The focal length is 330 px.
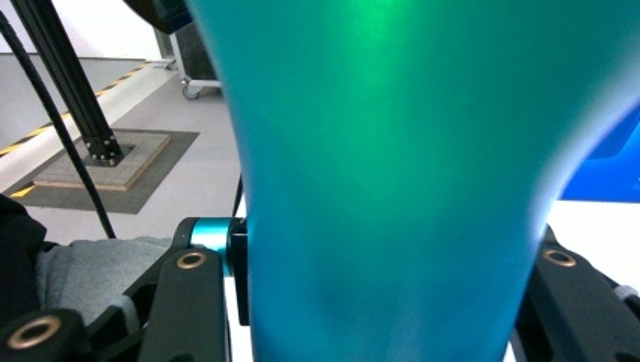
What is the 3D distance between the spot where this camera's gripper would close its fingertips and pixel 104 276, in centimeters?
30.0

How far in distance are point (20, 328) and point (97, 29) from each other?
3211 millimetres

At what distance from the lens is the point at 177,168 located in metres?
1.419

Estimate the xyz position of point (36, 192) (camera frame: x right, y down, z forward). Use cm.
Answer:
(-114.5, 4.9, 131.8)

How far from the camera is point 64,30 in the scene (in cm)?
123.0

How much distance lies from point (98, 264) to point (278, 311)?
32.9cm

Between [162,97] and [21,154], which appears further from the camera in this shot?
[162,97]

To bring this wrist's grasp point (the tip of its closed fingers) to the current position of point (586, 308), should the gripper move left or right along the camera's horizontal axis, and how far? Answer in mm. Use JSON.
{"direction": "right", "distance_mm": 40}

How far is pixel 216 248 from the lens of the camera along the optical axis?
0.086 metres

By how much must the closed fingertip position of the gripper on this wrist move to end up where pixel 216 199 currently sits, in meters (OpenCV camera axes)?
(-0.400, 0.068, 1.134)

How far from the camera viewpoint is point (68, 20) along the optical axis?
2517mm

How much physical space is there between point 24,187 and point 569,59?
5.932 ft

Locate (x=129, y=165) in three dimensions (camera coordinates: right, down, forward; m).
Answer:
(-0.834, -0.066, 1.428)

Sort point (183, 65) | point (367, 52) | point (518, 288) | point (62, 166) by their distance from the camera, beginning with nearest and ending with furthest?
point (367, 52) < point (518, 288) < point (62, 166) < point (183, 65)

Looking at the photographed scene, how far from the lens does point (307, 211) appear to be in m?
0.050

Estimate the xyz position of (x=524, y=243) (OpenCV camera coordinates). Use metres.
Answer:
(0.034, 0.010, 0.054)

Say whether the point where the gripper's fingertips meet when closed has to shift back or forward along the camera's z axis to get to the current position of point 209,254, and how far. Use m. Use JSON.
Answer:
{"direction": "back", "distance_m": 0.038}

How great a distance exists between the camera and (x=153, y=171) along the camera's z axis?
1.400m

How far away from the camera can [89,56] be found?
2677 millimetres

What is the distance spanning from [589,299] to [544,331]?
10mm

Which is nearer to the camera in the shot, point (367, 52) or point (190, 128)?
point (367, 52)

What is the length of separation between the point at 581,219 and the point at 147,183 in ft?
4.630

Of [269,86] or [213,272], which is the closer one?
[269,86]

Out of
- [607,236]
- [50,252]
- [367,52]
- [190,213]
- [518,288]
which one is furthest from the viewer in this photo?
[190,213]

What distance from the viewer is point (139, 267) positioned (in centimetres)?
31.9

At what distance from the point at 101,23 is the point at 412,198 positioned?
319.0 cm

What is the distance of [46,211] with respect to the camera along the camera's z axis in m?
1.220
